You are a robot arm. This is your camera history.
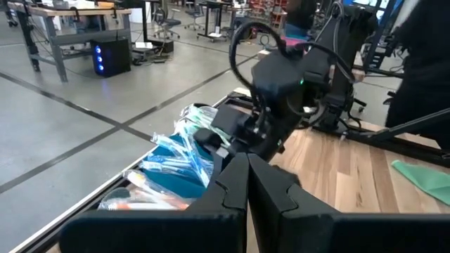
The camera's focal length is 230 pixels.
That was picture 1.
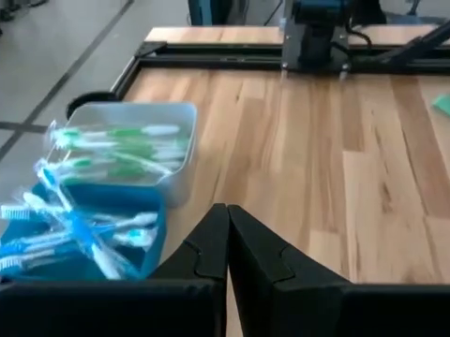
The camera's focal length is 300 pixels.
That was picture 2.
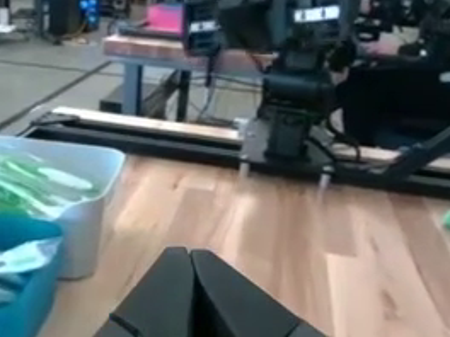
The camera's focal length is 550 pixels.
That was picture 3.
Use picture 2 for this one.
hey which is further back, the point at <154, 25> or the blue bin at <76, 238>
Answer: The point at <154, 25>.
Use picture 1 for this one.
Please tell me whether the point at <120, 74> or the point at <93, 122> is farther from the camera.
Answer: The point at <120, 74>.
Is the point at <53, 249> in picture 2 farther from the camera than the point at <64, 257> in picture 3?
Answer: No.
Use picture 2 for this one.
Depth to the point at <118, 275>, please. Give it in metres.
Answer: 0.31 metres.
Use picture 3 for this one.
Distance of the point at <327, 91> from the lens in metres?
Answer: 0.75 metres.
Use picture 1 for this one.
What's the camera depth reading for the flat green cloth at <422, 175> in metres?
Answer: 0.62 metres.
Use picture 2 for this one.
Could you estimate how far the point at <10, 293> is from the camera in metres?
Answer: 0.03 metres.
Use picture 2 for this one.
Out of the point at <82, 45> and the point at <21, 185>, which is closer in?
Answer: The point at <21, 185>.
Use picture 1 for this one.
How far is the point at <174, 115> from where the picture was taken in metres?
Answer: 2.53 metres.
